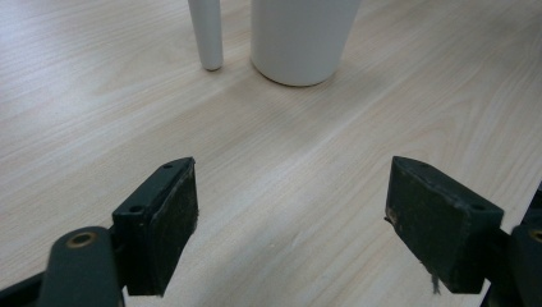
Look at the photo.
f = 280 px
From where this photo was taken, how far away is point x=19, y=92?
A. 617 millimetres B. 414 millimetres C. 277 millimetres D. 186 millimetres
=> D
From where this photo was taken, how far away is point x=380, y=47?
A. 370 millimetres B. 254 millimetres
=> B
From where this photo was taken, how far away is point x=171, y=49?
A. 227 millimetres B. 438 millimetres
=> A
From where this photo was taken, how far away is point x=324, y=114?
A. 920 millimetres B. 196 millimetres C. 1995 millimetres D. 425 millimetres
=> B
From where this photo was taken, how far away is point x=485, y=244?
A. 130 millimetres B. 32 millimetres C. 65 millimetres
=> C
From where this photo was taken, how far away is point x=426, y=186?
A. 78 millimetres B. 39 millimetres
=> A
